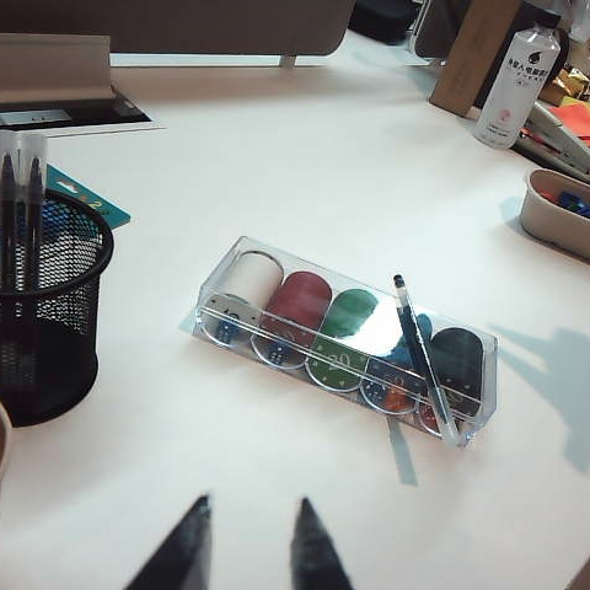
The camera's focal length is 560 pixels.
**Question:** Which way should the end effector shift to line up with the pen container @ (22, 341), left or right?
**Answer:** left

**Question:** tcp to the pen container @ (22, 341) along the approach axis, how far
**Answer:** 15.7 centimeters

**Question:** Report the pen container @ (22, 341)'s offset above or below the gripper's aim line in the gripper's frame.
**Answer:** down 6.8 centimeters

